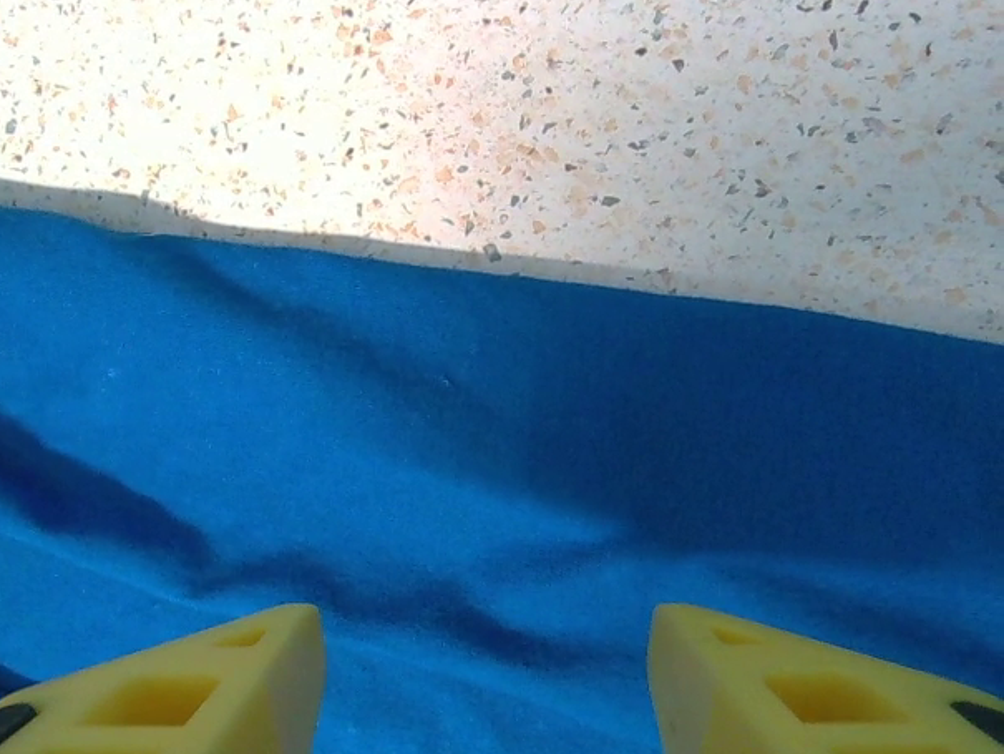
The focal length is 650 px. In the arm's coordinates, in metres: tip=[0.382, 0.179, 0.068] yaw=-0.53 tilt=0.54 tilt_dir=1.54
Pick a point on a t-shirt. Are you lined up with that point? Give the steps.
T-shirt: at (473, 455)
Where the gripper would land: (548, 554)
Error right in the picture ≈ -0.017 m
Error up in the picture ≈ 0.020 m
Picture right, in the arm's axes = (cos(yaw), sin(yaw)) = (cos(-0.53), sin(-0.53)) = (0.863, -0.506)
Picture up, in the arm's axes = (-sin(yaw), cos(yaw)) = (0.506, 0.863)
Move = error right · picture right + error up · picture up = -0.017 · (0.863, -0.506) + 0.020 · (0.506, 0.863) = (-0.005, 0.026) m
Goal = tip + move = (0.382, 0.179) + (-0.005, 0.026) = (0.377, 0.205) m
Distance to move = √((-0.005)² + 0.026²) = 0.026 m
Lined up (within 0.02 m)? 0.026 ≥ 0.02, so no
